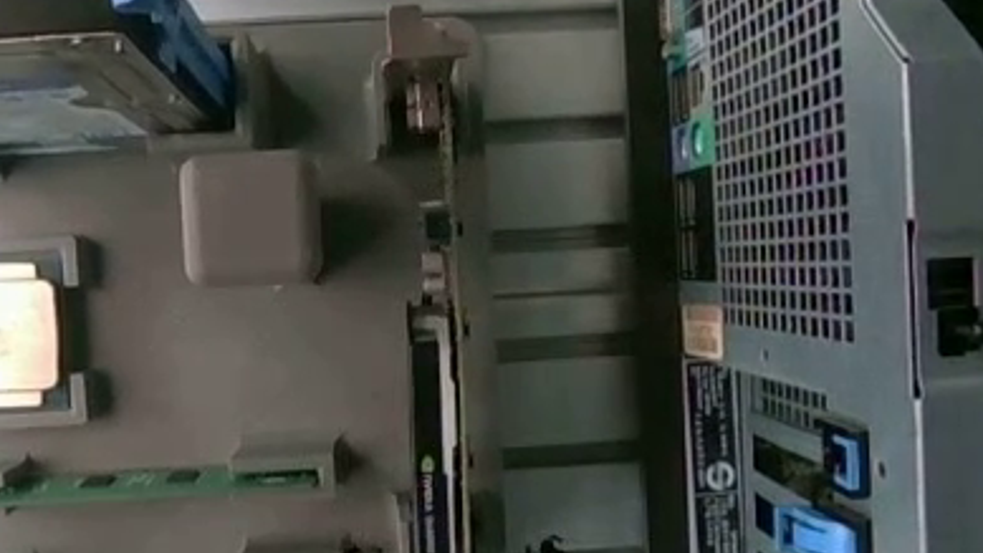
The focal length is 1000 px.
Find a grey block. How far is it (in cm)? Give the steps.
Pixel: (251, 208)
Edges: (184, 222), (320, 215)
Size in the image = sqrt((320 - 184)^2 + (222 - 215)^2) = 136 px
Real size ≈ 2.9 cm
Depth = focal length * real size / size in the image = 1000 * 2.9 / 136 = 21.3 cm
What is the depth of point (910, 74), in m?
0.196
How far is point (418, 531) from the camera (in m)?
0.287
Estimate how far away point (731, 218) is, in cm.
29.5
